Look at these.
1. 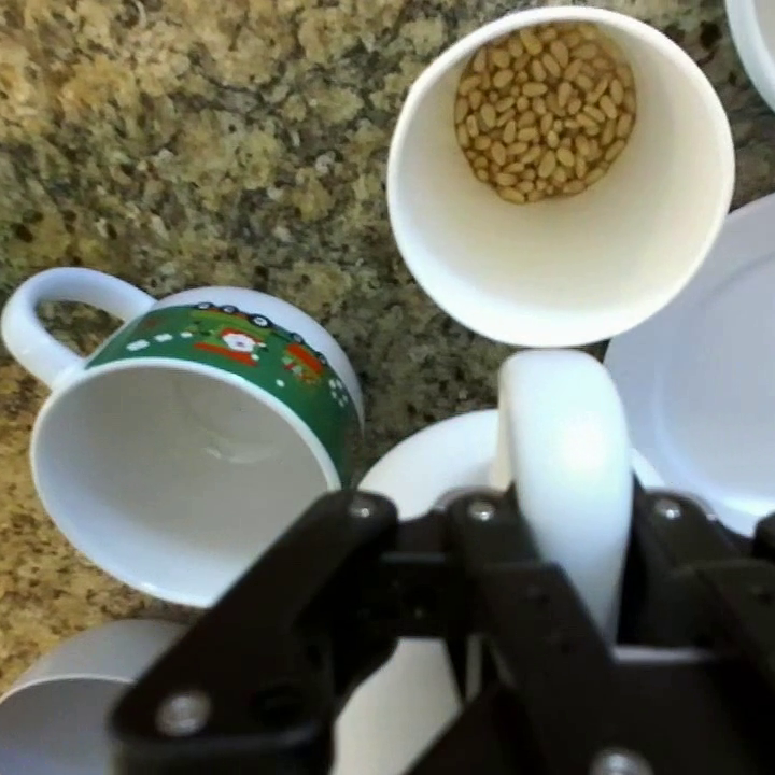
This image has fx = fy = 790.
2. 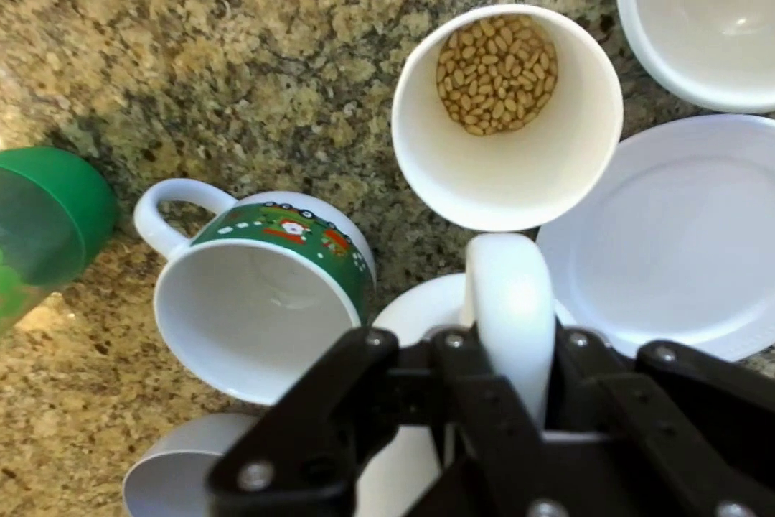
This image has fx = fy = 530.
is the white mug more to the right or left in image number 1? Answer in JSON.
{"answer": "left"}
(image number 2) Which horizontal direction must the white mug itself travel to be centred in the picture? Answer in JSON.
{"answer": "right"}
